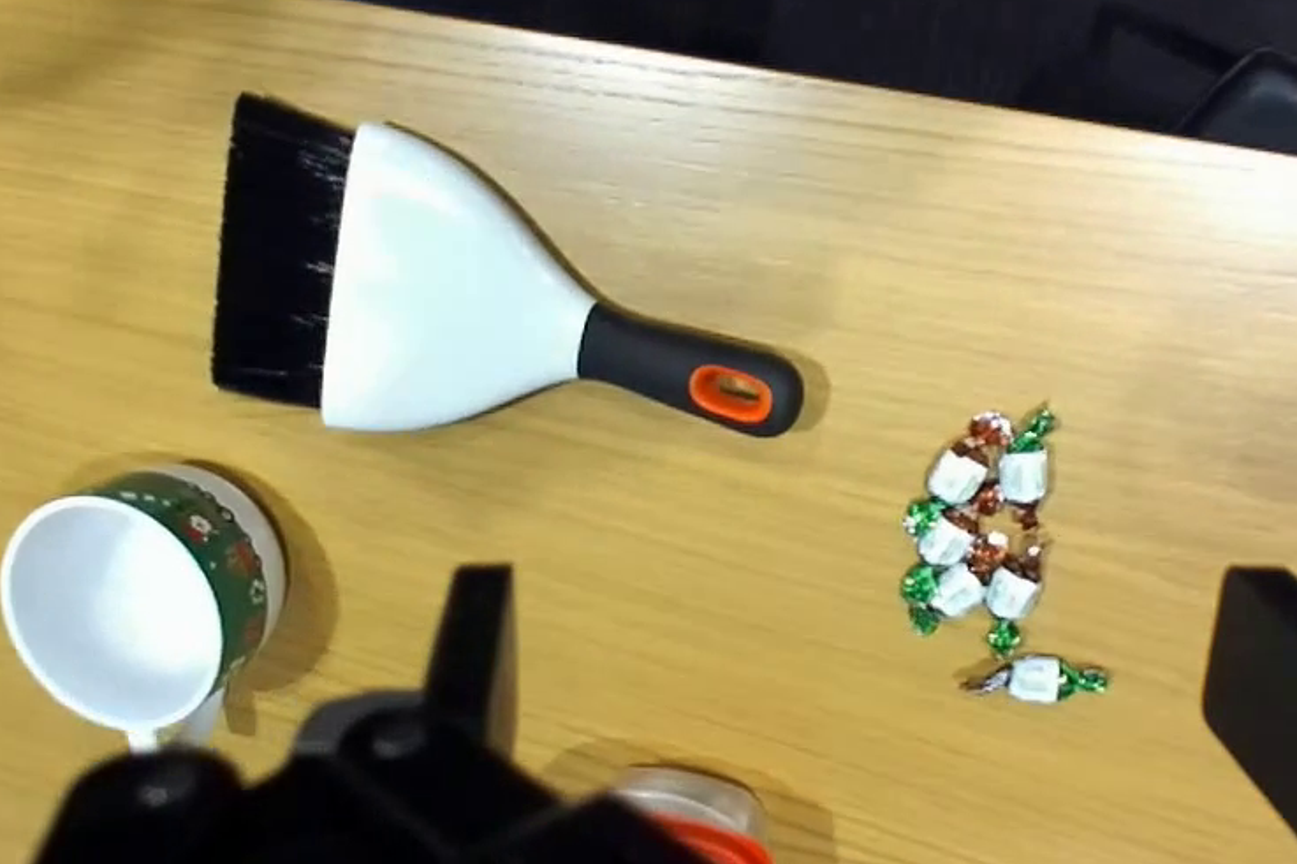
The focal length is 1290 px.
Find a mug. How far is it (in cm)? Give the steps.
Pixel: (141, 574)
Opposite edges: (66, 707), (210, 471)
Apparent size = √((210 − 66)² + (707 − 471)²) = 276 px
Physical size ≈ 13.9 cm
Depth = focal length × physical size / apparent size = 1290 × 13.9 / 276 = 65.0 cm
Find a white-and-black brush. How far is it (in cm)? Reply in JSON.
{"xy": [407, 314], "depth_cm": 61.5}
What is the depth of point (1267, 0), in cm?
118.2
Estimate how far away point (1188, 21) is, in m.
1.205
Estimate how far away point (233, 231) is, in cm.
63.1
